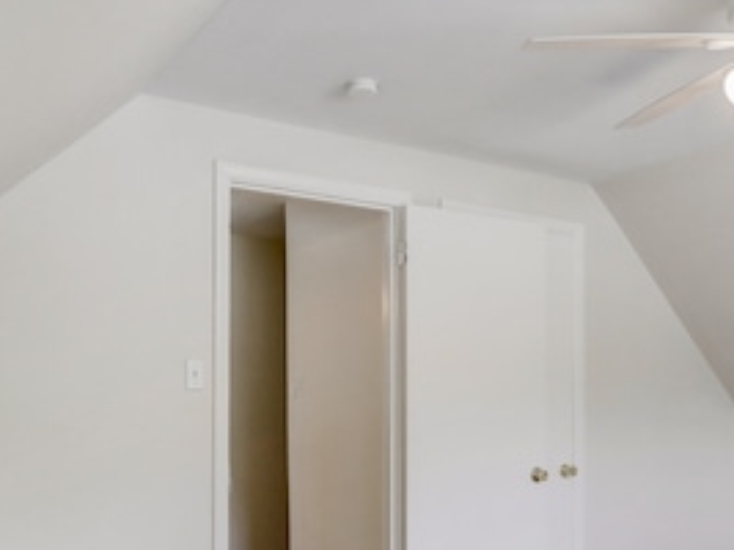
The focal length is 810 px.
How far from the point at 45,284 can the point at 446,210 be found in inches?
68.0

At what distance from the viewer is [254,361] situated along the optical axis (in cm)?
509

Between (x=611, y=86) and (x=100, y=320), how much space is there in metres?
1.93

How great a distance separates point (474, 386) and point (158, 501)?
146 cm

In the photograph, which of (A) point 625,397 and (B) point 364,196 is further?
(A) point 625,397

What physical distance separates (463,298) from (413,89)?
979 mm

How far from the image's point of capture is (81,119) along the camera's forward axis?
2.38 meters

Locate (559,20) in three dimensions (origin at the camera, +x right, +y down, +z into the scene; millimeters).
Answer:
(540, -701, 2461)

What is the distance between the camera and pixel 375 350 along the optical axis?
12.0 feet

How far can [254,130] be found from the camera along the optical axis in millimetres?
3238

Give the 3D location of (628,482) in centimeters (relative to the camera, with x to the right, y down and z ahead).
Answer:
(134, 108, 411)

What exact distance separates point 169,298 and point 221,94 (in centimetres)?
75

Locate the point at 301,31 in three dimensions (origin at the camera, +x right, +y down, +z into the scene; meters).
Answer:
(-0.20, -0.71, 2.55)

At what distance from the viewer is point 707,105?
10.5 ft

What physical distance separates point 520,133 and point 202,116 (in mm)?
1277

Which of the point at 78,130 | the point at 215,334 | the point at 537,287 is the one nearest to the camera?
the point at 78,130

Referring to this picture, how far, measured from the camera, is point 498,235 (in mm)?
3709

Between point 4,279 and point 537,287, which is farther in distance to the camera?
point 537,287

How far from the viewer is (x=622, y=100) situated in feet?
10.1

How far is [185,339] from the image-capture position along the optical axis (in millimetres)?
2916

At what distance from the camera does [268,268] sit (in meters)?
5.21

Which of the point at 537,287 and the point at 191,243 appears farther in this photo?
the point at 537,287

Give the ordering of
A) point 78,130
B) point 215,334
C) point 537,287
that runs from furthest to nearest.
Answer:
point 537,287 > point 215,334 > point 78,130
